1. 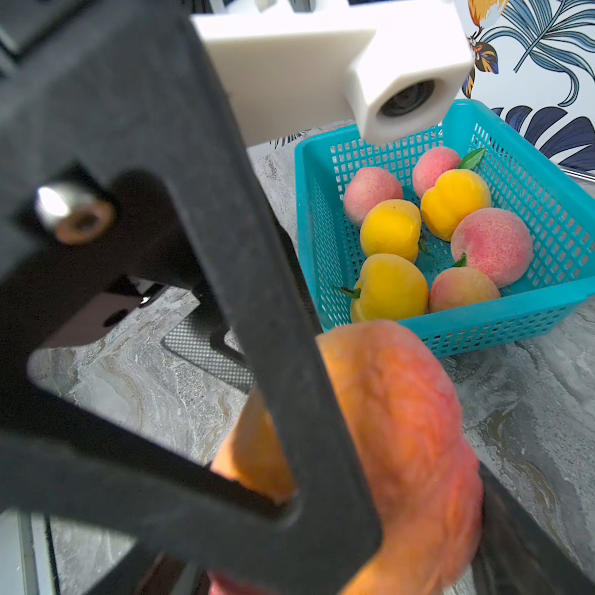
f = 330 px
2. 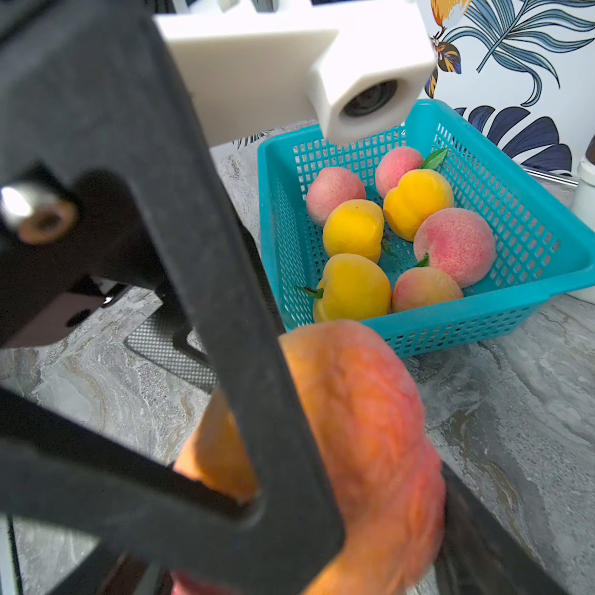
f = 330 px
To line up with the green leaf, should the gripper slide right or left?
right
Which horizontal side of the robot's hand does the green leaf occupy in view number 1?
right
